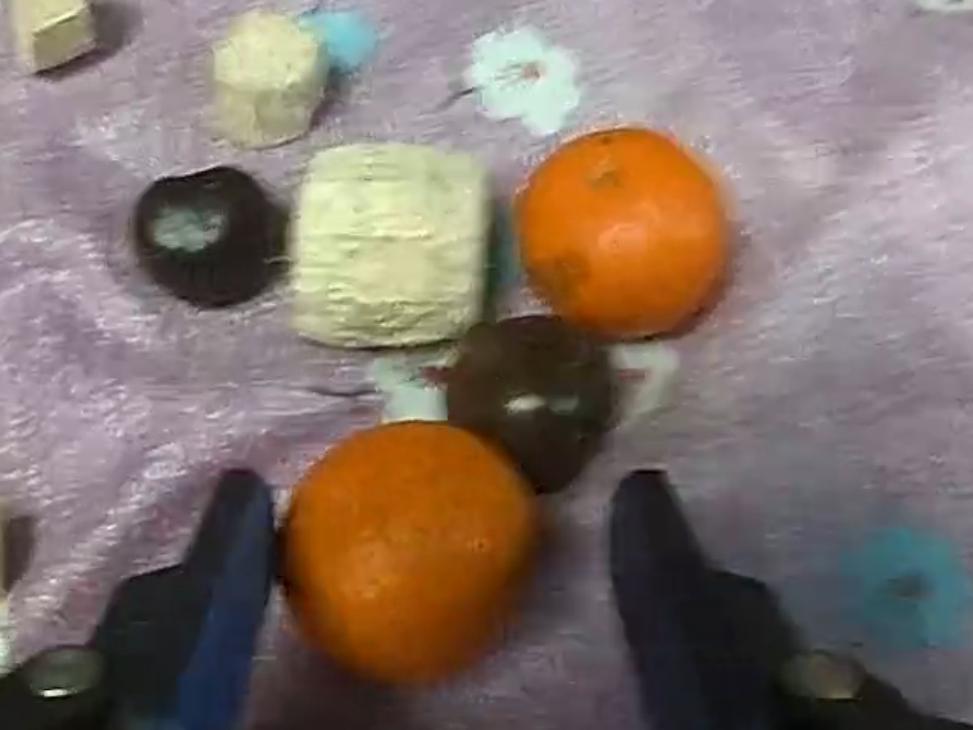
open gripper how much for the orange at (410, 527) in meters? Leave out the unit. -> 0.031
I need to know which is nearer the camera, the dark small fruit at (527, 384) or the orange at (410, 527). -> orange
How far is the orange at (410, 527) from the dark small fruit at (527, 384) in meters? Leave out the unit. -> 0.031
